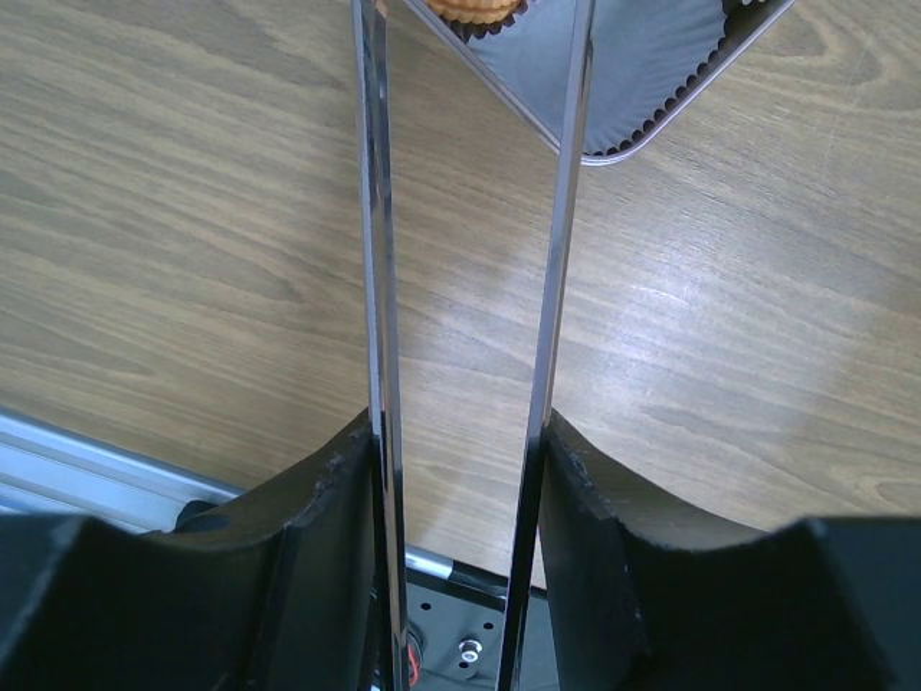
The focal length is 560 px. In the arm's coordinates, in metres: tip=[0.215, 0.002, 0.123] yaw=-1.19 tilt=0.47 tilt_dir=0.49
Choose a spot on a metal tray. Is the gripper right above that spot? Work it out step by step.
Metal tray: at (497, 51)
Spot straight below the gripper: (474, 287)
Gap right in the image ≈ 0.009 m
Gap up in the image ≈ 0.095 m
Image right, in the arm's axes = (cos(yaw), sin(yaw)) = (cos(-1.19), sin(-1.19)) = (0.372, -0.928)
Image up, in the arm's axes = (-sin(yaw), cos(yaw)) = (0.928, 0.372)
Move = gap right × image right + gap up × image up = 0.009 × (0.372, -0.928) + 0.095 × (0.928, 0.372) = (0.092, 0.027) m
New position = tip + move = (0.215, 0.002) + (0.092, 0.027) = (0.307, 0.029) m
Length of the move = √(0.092² + 0.027²) = 0.096 m
Lined up (within 0.02 m)? 0.096 ≥ 0.02, so no
